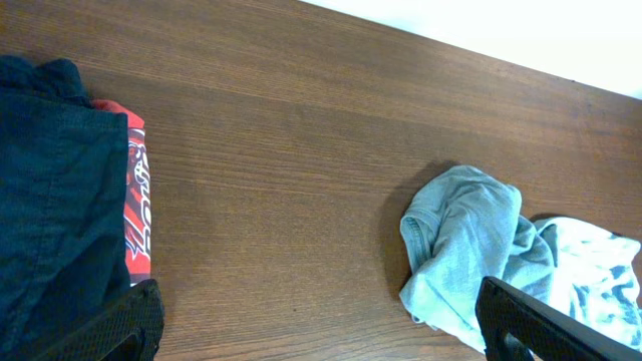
[request] Is the dark garment at (63, 139) currently positioned left of the claw? (yes/no)
[reply] Yes.
[request] Is the cloth at (136, 212) too far for the gripper's fingertips, given they can travel 0.4 m at most? (yes/no)
[reply] No.
[request] Which way, up or down in the image, would the cloth at (136, 212) have to slide to end up at the dark garment at (63, 139)?
[reply] up
